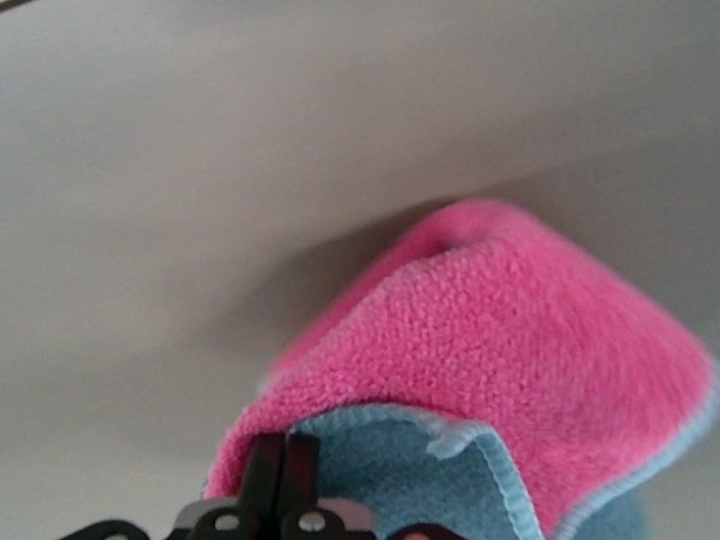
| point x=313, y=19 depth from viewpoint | 0.15 meters |
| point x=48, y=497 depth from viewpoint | 0.23 meters |
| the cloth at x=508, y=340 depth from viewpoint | 0.16 meters |
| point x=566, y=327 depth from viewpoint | 0.17 meters |
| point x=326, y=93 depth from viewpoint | 0.16 meters |
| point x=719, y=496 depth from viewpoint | 0.25 meters |
